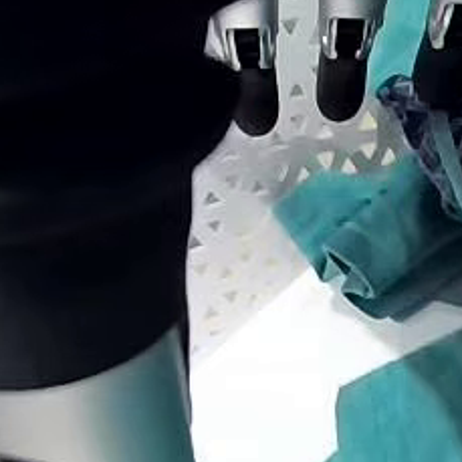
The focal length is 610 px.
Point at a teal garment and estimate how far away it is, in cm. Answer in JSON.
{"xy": [388, 273], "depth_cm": 21.0}
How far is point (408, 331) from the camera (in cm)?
23.2
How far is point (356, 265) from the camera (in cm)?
21.1
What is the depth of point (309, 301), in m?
0.262
